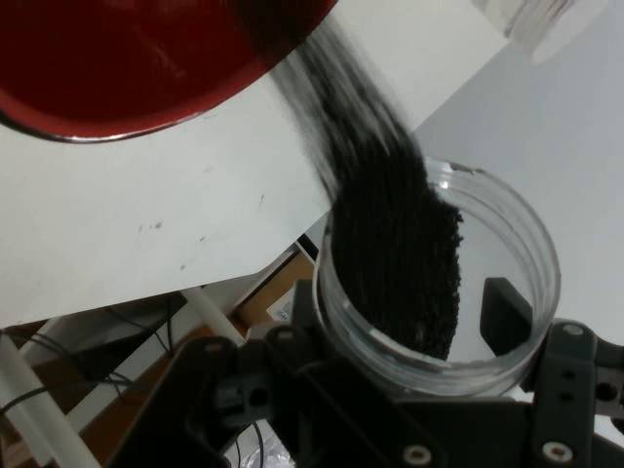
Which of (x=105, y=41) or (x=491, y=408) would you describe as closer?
(x=491, y=408)

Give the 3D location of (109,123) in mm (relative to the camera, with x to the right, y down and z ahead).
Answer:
(-67, -37, 197)

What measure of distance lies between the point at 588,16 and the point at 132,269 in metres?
0.378

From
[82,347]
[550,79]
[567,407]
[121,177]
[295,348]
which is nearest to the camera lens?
[567,407]

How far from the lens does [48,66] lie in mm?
178

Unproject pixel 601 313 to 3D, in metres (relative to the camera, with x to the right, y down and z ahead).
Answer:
(0.482, 0.135, 0.996)

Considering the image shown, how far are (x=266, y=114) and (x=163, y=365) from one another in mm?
1003

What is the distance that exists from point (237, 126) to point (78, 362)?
4.536ft

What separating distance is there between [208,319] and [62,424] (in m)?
0.457

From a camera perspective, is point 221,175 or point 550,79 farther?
point 550,79

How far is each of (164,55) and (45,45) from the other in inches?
1.87

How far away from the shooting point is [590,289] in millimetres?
996

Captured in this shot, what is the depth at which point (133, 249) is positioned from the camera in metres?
0.460

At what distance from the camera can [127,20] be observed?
212mm

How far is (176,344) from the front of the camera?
129.3 centimetres

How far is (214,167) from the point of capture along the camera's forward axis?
440 millimetres

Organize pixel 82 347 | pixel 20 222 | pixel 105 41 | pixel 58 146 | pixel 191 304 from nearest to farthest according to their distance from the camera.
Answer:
1. pixel 105 41
2. pixel 58 146
3. pixel 20 222
4. pixel 191 304
5. pixel 82 347

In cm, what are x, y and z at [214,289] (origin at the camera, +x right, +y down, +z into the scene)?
(-21.2, 12.2, 128.0)

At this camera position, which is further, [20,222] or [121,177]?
[121,177]

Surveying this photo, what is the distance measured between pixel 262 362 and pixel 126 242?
32.5 cm

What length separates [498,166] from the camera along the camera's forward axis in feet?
3.327

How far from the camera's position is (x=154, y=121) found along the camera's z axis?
0.699ft

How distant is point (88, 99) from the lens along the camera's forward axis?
19.1cm
